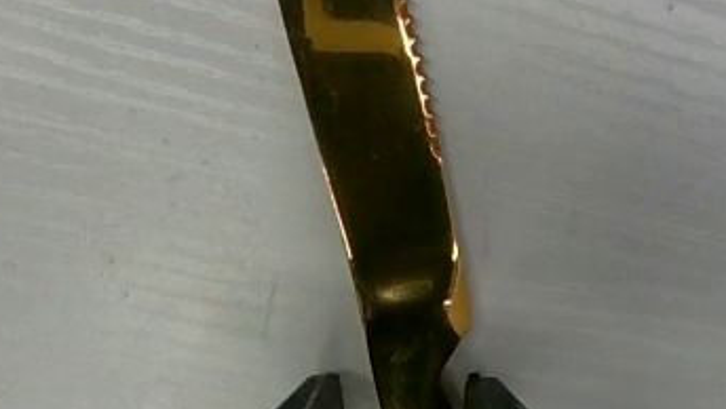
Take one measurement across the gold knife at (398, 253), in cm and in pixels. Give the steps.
True size ≈ 1.8 cm
Edges: (351, 265), (455, 240)
Apparent size = √((455 - 351)² + (265 - 240)²) = 107 px
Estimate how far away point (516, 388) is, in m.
0.151
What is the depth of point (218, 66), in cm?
12.9
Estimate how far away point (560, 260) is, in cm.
14.1
